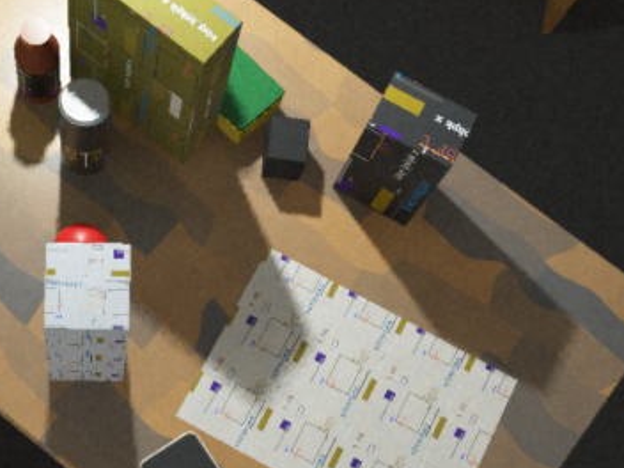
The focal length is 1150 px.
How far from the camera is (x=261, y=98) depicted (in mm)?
1257

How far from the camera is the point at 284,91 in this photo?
1265mm

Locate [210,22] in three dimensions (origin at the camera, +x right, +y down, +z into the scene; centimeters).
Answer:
(-9.3, -19.2, 105.7)

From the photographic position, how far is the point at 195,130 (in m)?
1.20

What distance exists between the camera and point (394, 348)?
1.23m

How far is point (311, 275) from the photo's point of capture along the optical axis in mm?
1240

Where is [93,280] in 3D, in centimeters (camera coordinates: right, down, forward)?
(-18.9, 4.0, 98.3)

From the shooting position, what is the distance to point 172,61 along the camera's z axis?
1076 mm

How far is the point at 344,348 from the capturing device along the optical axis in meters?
1.22

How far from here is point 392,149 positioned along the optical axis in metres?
1.15
